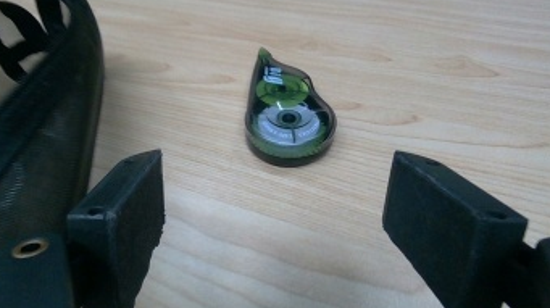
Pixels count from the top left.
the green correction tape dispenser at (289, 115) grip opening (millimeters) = 50
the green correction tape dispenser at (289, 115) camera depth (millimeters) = 190
